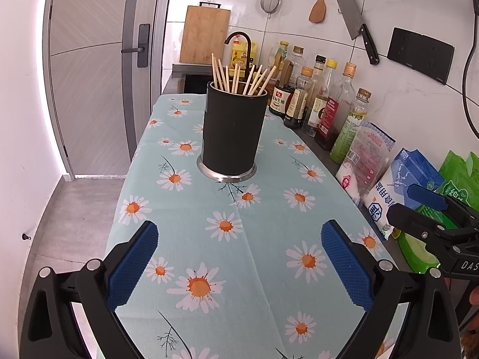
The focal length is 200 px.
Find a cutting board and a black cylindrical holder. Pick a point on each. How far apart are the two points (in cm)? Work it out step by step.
Cutting board: at (206, 24), depth: about 94.9 cm
Black cylindrical holder: at (233, 121), depth: about 31.2 cm
Gap across the image: about 76.1 cm
Depth gap = 94.9 - 31.2 = 63.7 cm
Straight-line distance = sqrt(gap across the image^2 + depth gap^2) = sqrt(76.1^2 + 63.7^2) = 99.2 cm
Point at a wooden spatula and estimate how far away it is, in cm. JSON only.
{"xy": [317, 14], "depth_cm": 55.7}
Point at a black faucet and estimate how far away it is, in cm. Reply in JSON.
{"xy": [235, 33], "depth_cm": 87.8}
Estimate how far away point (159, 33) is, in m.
0.935
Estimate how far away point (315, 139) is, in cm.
58.5
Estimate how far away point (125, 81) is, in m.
1.064
